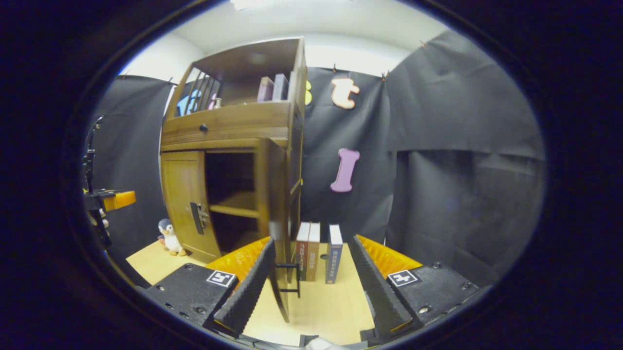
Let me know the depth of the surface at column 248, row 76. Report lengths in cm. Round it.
70 cm
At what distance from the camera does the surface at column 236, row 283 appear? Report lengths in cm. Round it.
7 cm
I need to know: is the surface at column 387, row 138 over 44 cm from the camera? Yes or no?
yes
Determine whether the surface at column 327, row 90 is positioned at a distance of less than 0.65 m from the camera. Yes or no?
no
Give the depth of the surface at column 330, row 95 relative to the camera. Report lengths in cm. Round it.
102 cm
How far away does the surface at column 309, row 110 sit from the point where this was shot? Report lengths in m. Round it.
1.03 m
